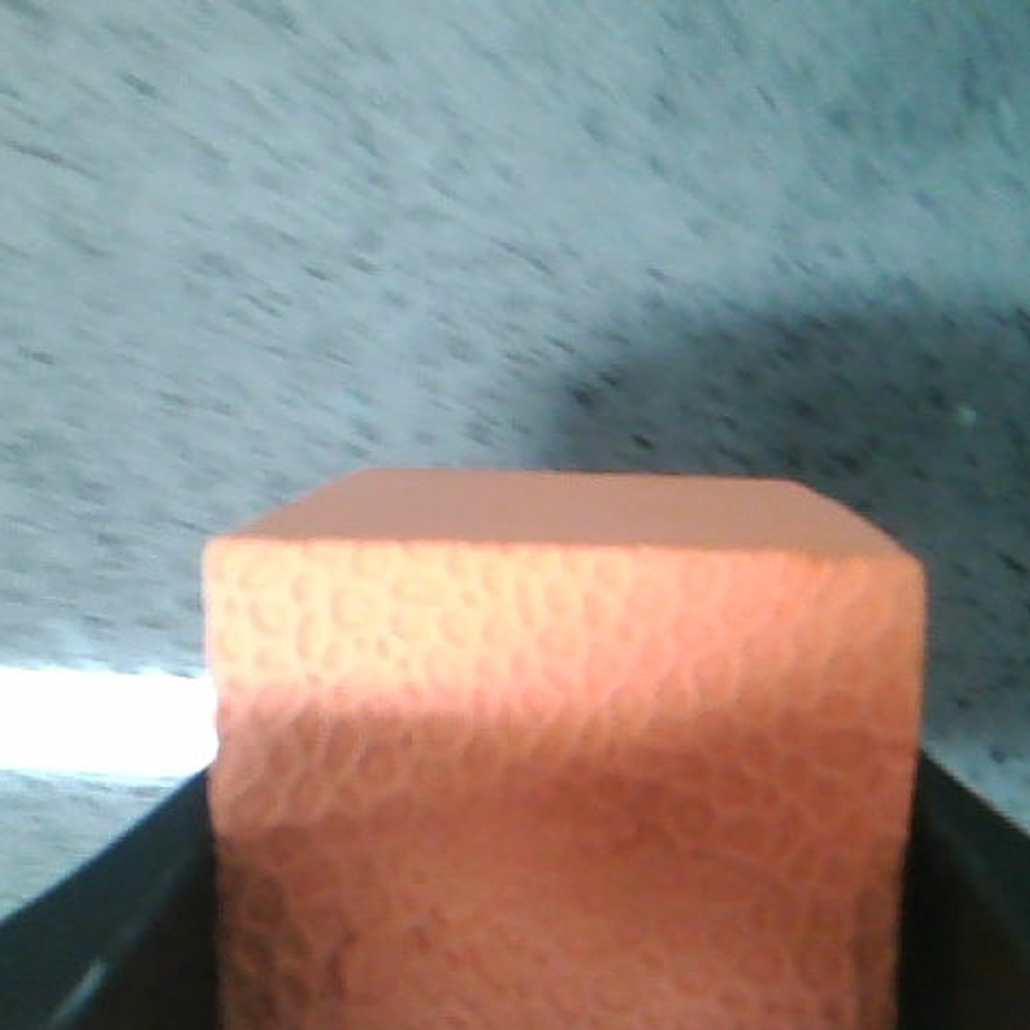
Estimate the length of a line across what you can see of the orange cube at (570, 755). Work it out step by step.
Physical span ≈ 5.6 cm
Edges: (217, 755), (916, 755)
Apparent span = 916 - 217 = 699 px
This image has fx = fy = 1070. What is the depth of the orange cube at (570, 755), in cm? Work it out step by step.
Distance = focal length × physical span / apparent span = 1070 × 5.6 / 699 = 8.6 cm
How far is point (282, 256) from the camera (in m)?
0.189
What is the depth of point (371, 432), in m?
0.189
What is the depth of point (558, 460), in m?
0.188
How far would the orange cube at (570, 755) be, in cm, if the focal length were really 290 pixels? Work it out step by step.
Distance = focal length × physical span / apparent span = 290 × 5.6 / 699 = 2.3 cm
